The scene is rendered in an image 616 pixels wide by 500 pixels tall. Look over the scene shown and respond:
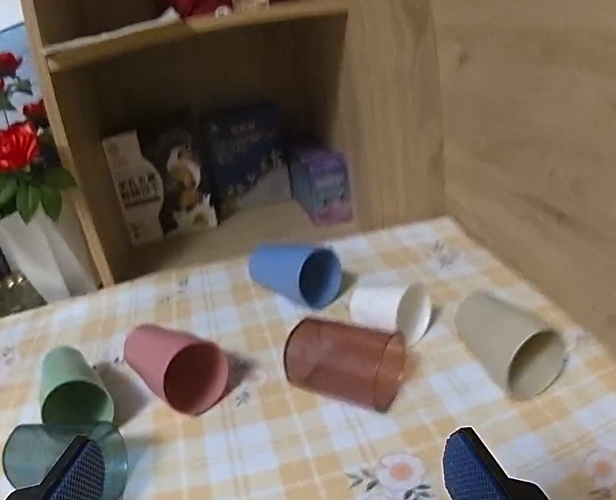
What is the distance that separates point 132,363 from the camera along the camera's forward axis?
0.426 meters

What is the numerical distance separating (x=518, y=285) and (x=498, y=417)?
234mm

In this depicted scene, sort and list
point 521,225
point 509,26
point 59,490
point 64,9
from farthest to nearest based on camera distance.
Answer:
point 64,9, point 521,225, point 509,26, point 59,490

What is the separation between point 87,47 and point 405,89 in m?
0.444

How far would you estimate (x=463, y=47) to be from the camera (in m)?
0.565

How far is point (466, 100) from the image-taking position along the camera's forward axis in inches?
23.66

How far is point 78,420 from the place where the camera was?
378mm

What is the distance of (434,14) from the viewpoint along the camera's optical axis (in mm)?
608

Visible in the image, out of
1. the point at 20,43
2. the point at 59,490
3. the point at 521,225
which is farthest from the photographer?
the point at 20,43

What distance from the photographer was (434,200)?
73.5 cm

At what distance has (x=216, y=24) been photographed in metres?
0.551

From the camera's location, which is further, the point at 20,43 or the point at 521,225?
the point at 20,43

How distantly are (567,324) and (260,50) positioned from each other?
76.6 centimetres

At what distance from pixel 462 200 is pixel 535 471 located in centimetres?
45.8

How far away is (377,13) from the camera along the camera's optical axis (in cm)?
59.5

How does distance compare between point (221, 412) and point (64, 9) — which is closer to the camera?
point (221, 412)

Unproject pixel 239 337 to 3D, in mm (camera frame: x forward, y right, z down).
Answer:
(508, -76, 98)

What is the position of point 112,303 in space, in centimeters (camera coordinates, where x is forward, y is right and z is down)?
(61.8, -28.0, 7.1)

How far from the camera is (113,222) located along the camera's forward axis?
28.85 inches

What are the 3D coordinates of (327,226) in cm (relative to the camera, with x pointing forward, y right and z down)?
(82.0, 3.5, -4.2)

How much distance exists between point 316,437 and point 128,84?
796 mm

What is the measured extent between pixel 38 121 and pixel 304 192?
19.12 inches

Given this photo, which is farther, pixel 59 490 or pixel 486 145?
pixel 486 145
